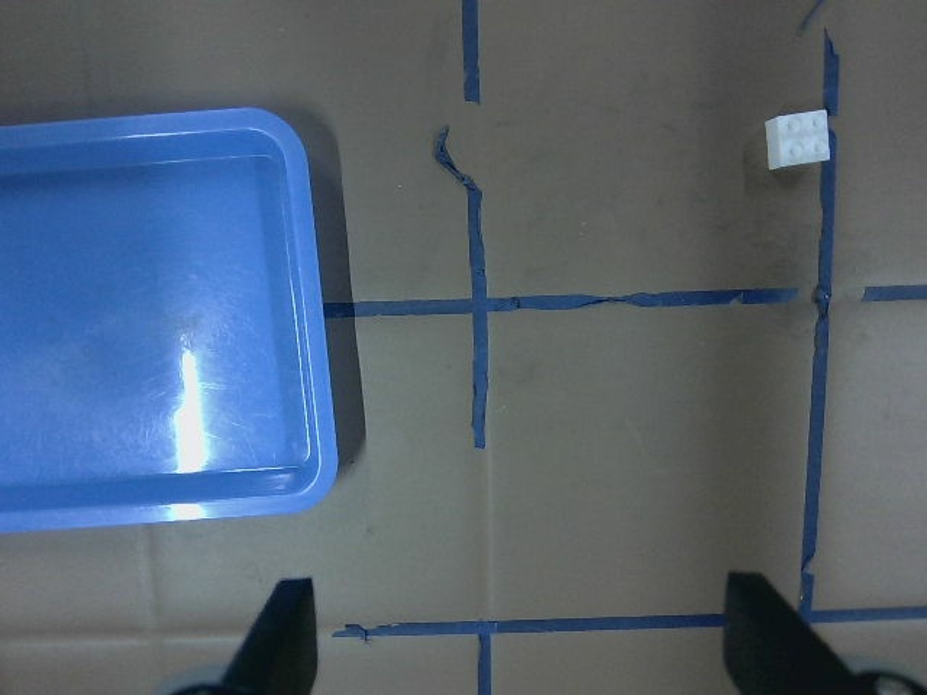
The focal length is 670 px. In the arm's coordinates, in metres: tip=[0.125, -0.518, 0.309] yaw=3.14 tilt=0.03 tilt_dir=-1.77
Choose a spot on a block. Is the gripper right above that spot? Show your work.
Block: at (797, 136)
Where the gripper would land: (482, 392)
Offset right in the image ~ 0.204 m
Offset up in the image ~ 0.165 m
Image right, in the arm's axes = (cos(yaw), sin(yaw)) = (cos(3.14), sin(3.14)) = (-1.000, 0.002)
Image up, in the arm's axes = (-sin(yaw), cos(yaw)) = (-0.002, -1.000)
Move = offset right * image right + offset up * image up = 0.204 * (-1.000, 0.002) + 0.165 * (-0.002, -1.000) = (-0.204, -0.165) m
Goal = tip + move = (0.125, -0.518) + (-0.204, -0.165) = (-0.079, -0.683) m
Distance to move = sqrt((-0.204)**2 + (-0.165)**2) = 0.262 m
Lined up (within 0.02 m)? 0.262 >= 0.02, so no
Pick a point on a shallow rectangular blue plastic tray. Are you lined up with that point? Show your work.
Shallow rectangular blue plastic tray: at (165, 391)
Where the gripper would land: (482, 392)
Offset right in the image ~ -0.222 m
Offset up in the image ~ 0.006 m
Image right, in the arm's axes = (cos(yaw), sin(yaw)) = (cos(3.14), sin(3.14)) = (-1.000, 0.002)
Image up, in the arm's axes = (-sin(yaw), cos(yaw)) = (-0.002, -1.000)
Move = offset right * image right + offset up * image up = -0.222 * (-1.000, 0.002) + 0.006 * (-0.002, -1.000) = (0.222, -0.006) m
Goal = tip + move = (0.125, -0.518) + (0.222, -0.006) = (0.347, -0.524) m
Distance to move = sqrt(0.222**2 + (-0.006)**2) = 0.222 m
Lined up (within 0.02 m)? 0.222 >= 0.02, so no
